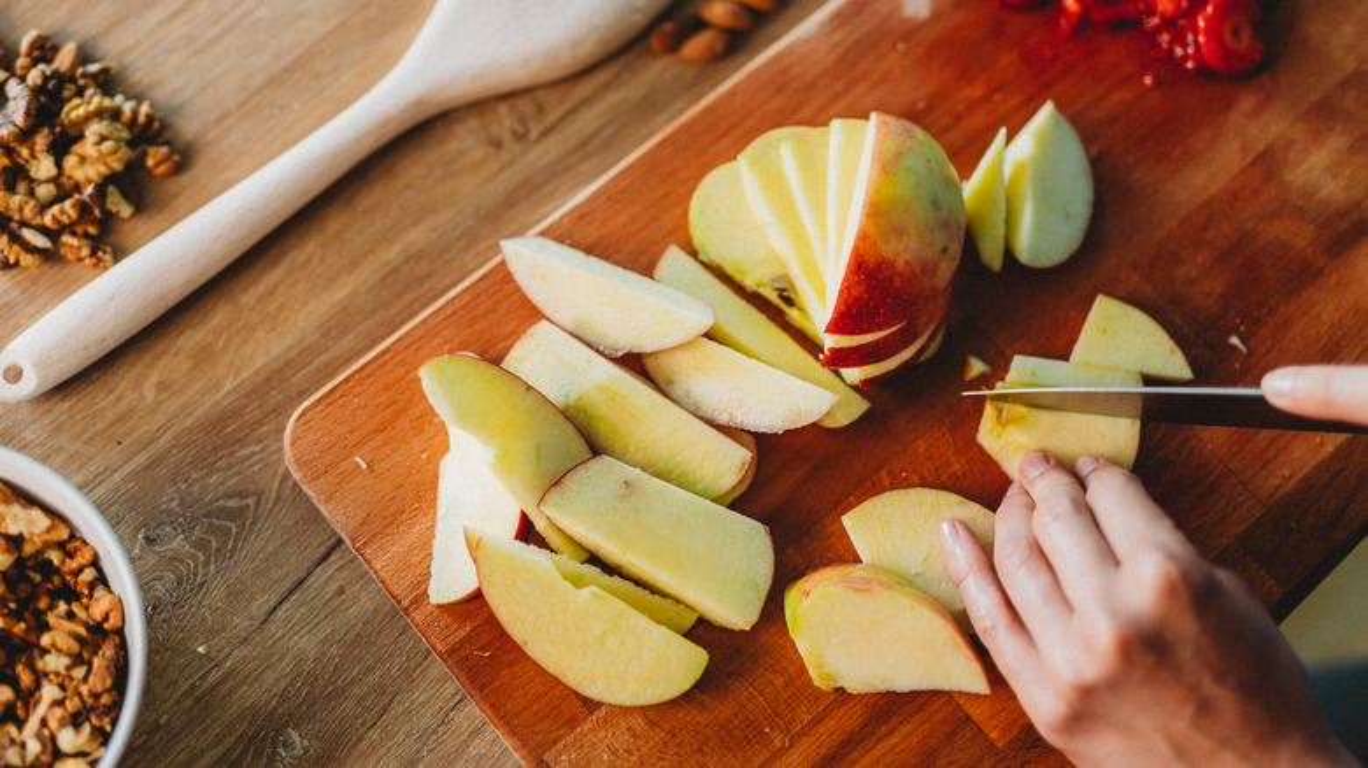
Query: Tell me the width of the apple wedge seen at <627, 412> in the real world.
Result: 2.1 centimeters
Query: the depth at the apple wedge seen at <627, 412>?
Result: 34.4 centimeters
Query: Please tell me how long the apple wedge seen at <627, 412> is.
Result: 6.8 centimeters
